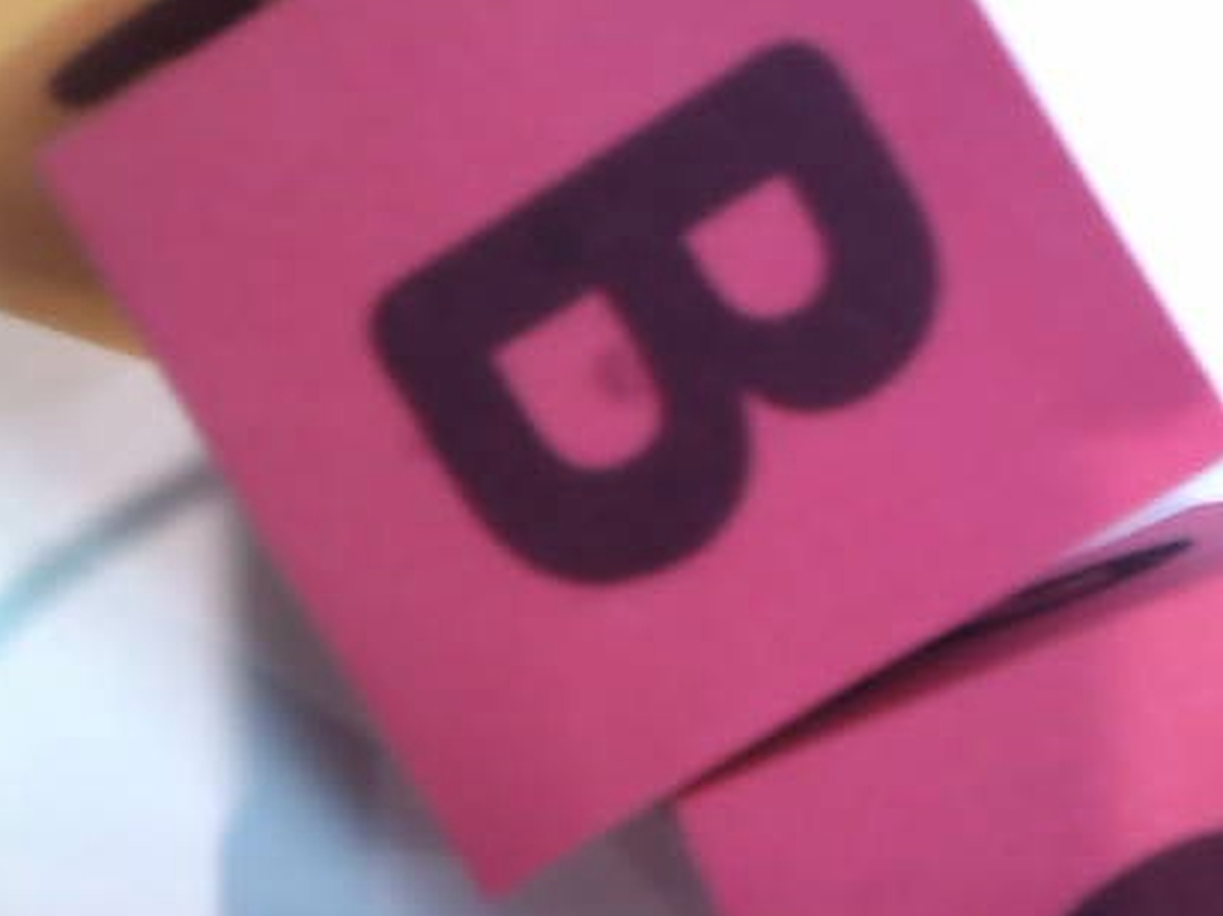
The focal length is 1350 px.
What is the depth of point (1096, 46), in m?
0.126
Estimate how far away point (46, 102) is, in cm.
8.4
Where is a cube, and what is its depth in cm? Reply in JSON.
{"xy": [624, 278], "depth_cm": 7.8}
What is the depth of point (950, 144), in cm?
7.7
